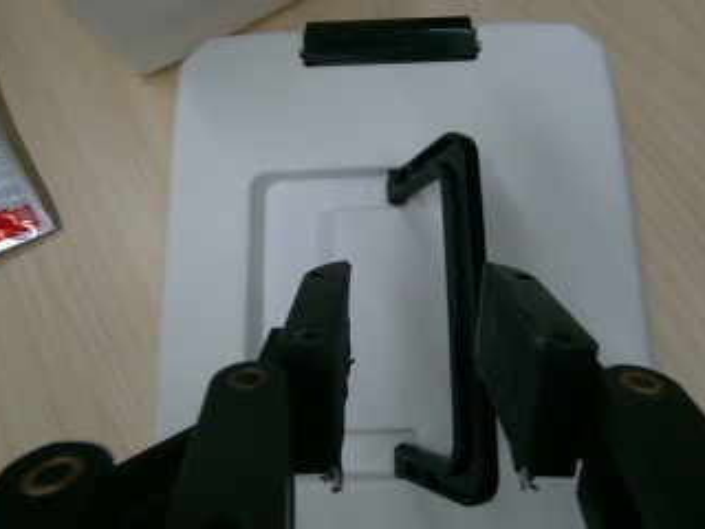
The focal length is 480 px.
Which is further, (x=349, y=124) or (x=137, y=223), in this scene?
(x=137, y=223)

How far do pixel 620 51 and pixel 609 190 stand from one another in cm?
8.2

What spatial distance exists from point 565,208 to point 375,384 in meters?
0.10

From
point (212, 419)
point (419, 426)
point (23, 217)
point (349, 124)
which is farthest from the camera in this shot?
point (23, 217)

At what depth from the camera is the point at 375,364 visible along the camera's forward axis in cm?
16.9

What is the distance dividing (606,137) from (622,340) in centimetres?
7.7

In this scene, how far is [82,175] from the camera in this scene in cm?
21.8

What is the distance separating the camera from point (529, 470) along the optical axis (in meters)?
0.08

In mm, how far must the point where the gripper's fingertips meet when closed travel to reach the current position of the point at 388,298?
62

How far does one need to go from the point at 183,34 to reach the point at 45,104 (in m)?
0.08

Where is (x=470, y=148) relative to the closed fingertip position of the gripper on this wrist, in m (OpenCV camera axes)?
(0.021, -0.039, 0.024)

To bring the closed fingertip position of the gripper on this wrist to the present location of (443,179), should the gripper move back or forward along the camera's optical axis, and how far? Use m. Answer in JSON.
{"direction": "forward", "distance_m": 0.031}

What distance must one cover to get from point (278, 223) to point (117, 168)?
0.09m

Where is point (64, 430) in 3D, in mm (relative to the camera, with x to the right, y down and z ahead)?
(-117, 68, 197)

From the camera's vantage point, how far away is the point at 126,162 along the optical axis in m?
0.22

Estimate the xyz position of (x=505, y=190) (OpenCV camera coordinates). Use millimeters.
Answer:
(58, -28, 178)

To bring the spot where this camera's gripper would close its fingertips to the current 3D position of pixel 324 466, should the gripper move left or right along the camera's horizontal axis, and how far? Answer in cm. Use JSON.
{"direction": "left", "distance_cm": 1.7}

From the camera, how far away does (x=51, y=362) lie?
20.3 centimetres

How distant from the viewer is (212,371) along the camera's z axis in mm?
173

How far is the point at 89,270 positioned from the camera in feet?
0.69

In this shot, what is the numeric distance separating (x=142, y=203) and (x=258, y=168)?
0.07m

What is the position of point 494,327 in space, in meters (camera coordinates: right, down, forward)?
(0.027, 0.012, 0.091)

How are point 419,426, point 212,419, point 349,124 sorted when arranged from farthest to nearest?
1. point 349,124
2. point 419,426
3. point 212,419

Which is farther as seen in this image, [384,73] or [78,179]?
[78,179]

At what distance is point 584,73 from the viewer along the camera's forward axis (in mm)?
186

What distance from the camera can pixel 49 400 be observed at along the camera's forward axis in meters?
0.20

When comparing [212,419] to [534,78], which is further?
[534,78]
